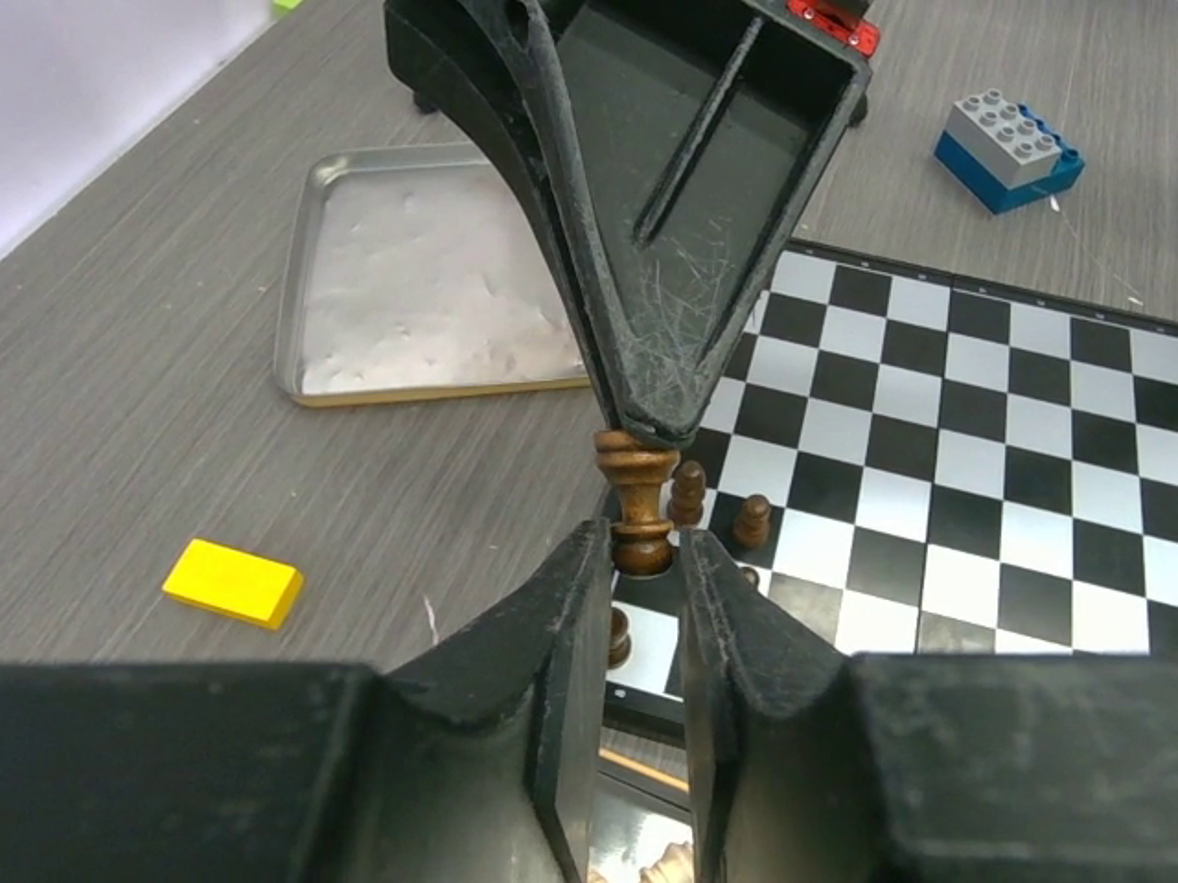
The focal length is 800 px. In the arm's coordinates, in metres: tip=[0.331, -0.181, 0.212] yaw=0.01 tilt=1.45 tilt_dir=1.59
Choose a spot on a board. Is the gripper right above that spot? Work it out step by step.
Board: pixel (967, 424)
Spot straight below the gripper: (638, 541)
Gap right in the picture: about 0.154 m
Gap up in the picture: about 0.153 m
Picture right, in the arm's axes = (cos(yaw), sin(yaw)) = (cos(0.01), sin(0.01)) = (1.000, 0.010)
Picture up, in the arm's axes = (-sin(yaw), cos(yaw)) = (-0.010, 1.000)
Move = gap right * picture right + gap up * picture up = 0.154 * (1.000, 0.010) + 0.153 * (-0.010, 1.000) = (0.152, 0.155) m
Goal = tip + move = (0.331, -0.181) + (0.152, 0.155) = (0.483, -0.026) m
Distance to move = sqrt(0.152^2 + 0.155^2) = 0.217 m
Lined up (within 0.02 m)? 0.217 >= 0.02, so no
